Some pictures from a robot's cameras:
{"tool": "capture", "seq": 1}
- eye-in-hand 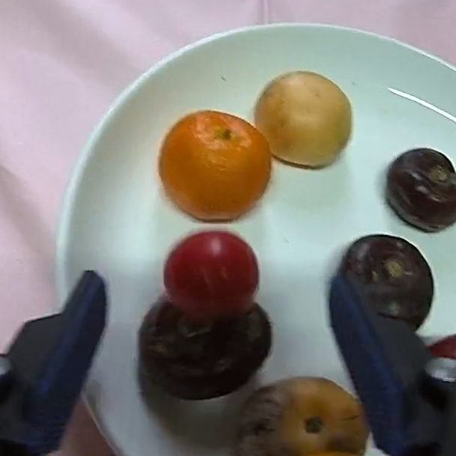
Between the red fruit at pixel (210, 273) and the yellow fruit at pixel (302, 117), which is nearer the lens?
the red fruit
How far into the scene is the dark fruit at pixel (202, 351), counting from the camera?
13.4 cm
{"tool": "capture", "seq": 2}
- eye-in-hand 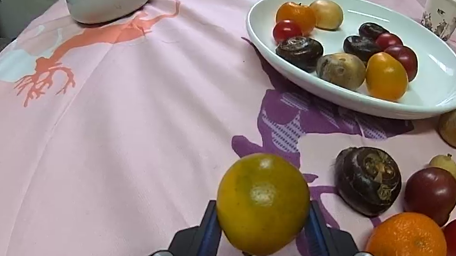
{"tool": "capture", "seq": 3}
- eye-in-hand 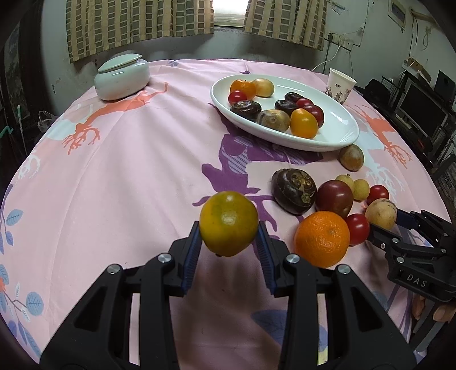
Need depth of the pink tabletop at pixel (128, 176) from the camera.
16.7 cm
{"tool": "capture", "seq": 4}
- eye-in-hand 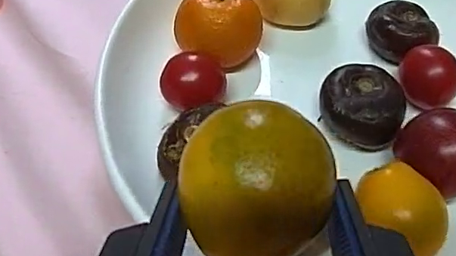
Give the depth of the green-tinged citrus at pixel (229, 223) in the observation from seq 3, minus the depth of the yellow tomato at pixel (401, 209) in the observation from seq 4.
-5.6 cm
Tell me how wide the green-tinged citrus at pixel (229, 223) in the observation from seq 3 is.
3.6 cm
